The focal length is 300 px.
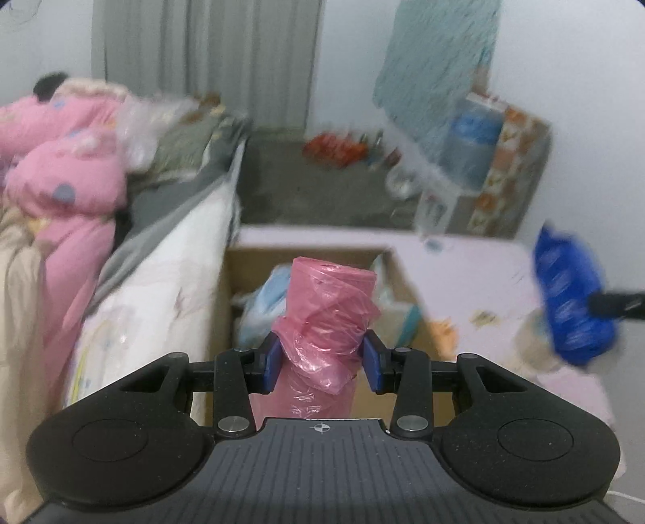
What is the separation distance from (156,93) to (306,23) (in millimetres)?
1502

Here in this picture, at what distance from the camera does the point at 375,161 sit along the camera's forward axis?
2.20 meters

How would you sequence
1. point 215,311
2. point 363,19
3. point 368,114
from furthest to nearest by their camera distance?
point 368,114
point 363,19
point 215,311

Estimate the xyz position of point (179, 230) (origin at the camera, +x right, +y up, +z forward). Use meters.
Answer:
(-0.232, 0.056, 0.447)

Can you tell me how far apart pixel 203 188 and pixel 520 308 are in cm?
66.6

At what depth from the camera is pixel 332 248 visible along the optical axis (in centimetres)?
37.9

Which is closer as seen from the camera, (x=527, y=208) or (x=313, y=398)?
(x=313, y=398)

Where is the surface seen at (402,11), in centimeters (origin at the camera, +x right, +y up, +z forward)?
(61.0, 196.9, 166.4)

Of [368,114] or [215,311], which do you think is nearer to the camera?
[215,311]

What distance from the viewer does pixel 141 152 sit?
55.0 cm

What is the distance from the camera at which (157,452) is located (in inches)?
1.84

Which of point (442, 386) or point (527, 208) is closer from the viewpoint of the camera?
point (442, 386)

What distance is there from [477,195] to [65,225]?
4.412ft

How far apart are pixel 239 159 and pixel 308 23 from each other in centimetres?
213.7

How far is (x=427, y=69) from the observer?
5.142 ft

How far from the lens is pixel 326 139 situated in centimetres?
212.3

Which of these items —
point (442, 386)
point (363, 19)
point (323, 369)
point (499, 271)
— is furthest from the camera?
point (363, 19)

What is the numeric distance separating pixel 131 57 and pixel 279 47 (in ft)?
4.63

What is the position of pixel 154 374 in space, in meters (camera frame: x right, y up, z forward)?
(-0.052, -0.034, 0.079)

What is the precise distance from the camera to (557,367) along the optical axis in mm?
380

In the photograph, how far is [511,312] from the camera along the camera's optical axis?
473mm

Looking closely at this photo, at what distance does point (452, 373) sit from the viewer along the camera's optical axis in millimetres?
88

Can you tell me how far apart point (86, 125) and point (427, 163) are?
1.78m
